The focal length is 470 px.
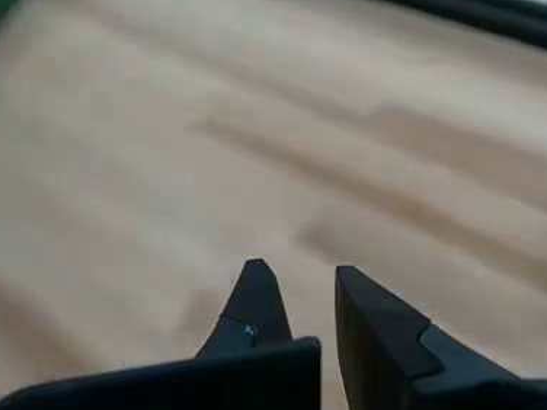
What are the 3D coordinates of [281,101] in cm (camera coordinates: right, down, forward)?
(0.6, -7.5, 34.3)

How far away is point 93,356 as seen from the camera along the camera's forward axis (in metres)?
0.335

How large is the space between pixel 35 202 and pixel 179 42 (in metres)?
0.173

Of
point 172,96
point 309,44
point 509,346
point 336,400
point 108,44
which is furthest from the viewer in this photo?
point 108,44

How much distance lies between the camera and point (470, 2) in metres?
0.304

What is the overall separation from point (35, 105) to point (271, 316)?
411 mm

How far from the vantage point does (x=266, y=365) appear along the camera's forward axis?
4.3cm

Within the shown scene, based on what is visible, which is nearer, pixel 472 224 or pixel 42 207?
pixel 472 224

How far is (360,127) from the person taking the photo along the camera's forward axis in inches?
12.51

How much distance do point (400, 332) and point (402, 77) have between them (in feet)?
0.900

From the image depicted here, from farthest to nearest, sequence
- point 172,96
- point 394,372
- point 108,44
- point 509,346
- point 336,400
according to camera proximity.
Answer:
point 108,44 → point 172,96 → point 336,400 → point 509,346 → point 394,372

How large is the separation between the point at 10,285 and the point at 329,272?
250 mm

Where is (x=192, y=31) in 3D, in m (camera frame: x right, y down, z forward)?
(-0.065, -0.141, 0.386)

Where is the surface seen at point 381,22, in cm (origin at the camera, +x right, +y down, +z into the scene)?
(7.8, -13.0, 33.3)

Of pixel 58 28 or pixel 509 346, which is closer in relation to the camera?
pixel 509 346

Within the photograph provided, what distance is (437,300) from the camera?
274mm

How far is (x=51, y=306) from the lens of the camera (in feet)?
1.173

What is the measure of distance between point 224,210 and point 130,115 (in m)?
0.120

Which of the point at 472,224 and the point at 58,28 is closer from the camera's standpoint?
the point at 472,224

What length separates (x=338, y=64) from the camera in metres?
0.336

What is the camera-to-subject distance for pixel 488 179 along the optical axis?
282 millimetres

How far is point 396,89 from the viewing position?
12.48 inches
